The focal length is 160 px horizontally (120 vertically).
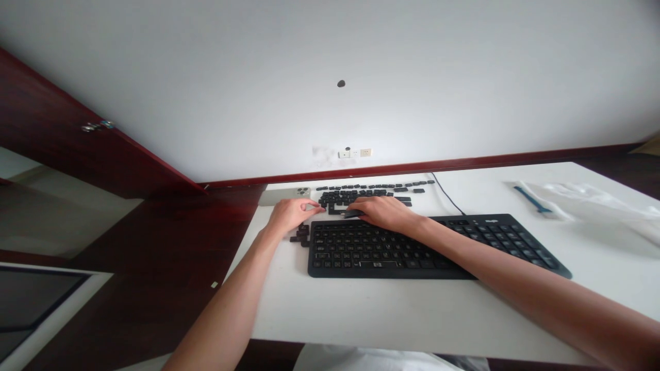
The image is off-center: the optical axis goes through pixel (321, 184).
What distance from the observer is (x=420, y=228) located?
10.85 inches

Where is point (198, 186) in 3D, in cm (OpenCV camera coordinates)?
(-136.3, 2.3, 177.4)

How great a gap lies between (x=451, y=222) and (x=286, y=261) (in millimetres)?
370

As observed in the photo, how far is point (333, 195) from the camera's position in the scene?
0.47m

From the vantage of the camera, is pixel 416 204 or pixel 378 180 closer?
pixel 416 204

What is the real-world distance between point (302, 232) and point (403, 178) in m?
0.36

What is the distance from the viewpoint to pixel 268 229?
0.34m

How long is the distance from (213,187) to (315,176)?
4.127 feet

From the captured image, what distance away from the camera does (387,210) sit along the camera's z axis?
31.0 cm

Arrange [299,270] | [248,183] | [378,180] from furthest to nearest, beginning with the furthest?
[248,183] → [378,180] → [299,270]

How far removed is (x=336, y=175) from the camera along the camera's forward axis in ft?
5.12

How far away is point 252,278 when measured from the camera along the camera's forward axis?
28.4 centimetres

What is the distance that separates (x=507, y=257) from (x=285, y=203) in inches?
15.17

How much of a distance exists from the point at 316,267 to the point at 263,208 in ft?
0.87

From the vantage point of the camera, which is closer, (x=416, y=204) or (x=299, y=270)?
(x=299, y=270)

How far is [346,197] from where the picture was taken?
45.6cm

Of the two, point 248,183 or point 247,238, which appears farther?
point 248,183

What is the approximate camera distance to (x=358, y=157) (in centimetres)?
135.1

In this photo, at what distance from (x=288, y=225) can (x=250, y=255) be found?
99 millimetres

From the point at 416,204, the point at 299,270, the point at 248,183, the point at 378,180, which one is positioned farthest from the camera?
the point at 248,183

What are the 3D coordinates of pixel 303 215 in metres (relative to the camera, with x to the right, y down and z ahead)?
(-0.043, 0.095, 0.377)

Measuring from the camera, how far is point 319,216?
411mm

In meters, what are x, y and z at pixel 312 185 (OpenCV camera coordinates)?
(-0.027, 0.001, 0.517)
